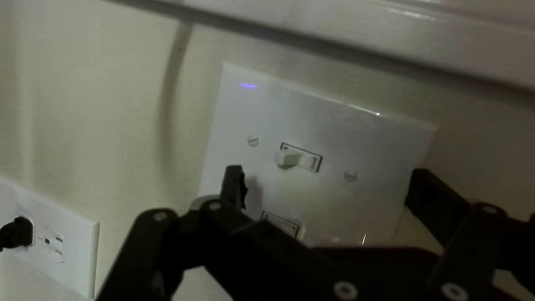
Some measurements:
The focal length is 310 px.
- Check whether the white wall plate seen at (372,143) measures more than 20 centimeters from side to side. Answer yes or no.
- No.
- What is the real-world size of the white wall plate seen at (372,143) at its longest (cm)?
- 11.9 centimeters.
- Distance of the outlet seen at (60,254) from the lens (cm)?
- 27.2 centimeters.
